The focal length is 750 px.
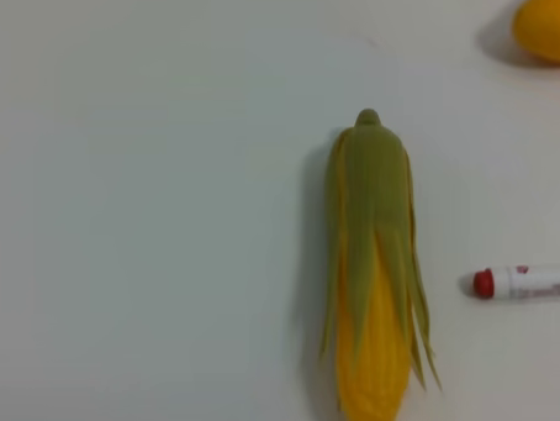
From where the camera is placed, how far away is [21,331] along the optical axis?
39.2 centimetres

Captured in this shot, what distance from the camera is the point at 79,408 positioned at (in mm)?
364

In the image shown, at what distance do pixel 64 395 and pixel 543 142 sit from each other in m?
0.319

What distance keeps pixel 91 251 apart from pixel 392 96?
0.732ft

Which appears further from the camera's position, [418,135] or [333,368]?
[418,135]

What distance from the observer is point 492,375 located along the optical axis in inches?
14.74

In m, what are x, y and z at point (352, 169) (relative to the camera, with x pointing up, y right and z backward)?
(0.022, 0.039, -0.412)

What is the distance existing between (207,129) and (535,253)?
0.213 metres

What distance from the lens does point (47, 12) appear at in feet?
1.883

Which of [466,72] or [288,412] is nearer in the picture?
[288,412]

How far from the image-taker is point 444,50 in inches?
21.11

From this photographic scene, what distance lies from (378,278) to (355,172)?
2.72 inches

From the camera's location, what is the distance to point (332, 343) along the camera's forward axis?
38.1cm

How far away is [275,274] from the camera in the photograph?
414 millimetres

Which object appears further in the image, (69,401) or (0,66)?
(0,66)

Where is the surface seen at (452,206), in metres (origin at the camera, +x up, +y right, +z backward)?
(0.002, 0.100, -0.444)

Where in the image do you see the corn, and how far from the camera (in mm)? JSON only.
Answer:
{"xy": [371, 289], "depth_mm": 361}

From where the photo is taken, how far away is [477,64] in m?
0.525
